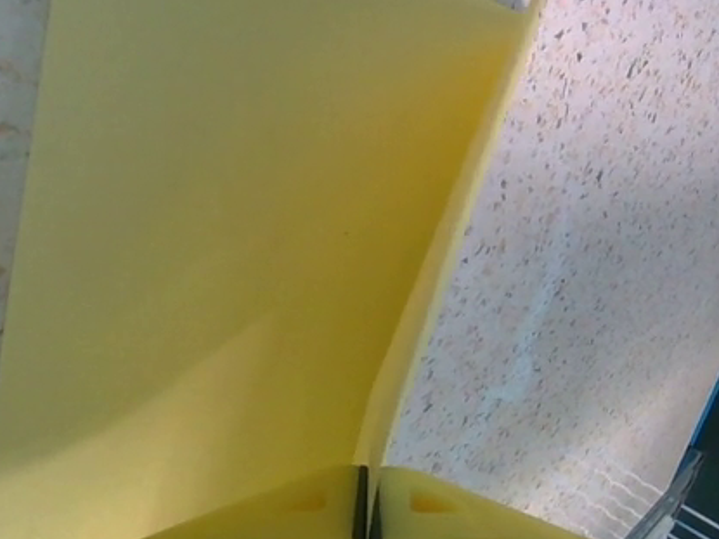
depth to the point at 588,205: 20.5 centimetres
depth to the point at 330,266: 12.6 centimetres
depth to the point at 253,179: 10.3 centimetres
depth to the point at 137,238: 9.2 centimetres
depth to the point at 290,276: 11.9 centimetres
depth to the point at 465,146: 14.3 centimetres
